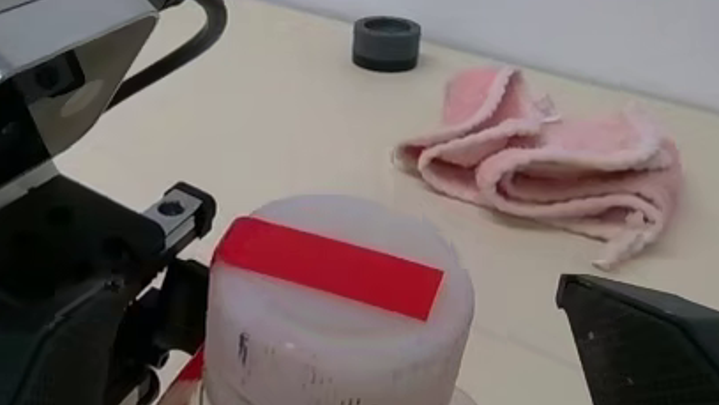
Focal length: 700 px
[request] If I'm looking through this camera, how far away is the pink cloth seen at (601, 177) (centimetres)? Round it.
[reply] It's roughly 43 centimetres from the lens.
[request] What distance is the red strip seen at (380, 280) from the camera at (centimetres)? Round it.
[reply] About 11 centimetres.
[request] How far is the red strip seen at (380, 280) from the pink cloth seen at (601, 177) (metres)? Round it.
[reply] Just about 0.38 metres.
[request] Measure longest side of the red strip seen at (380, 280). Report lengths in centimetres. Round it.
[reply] About 3 centimetres.
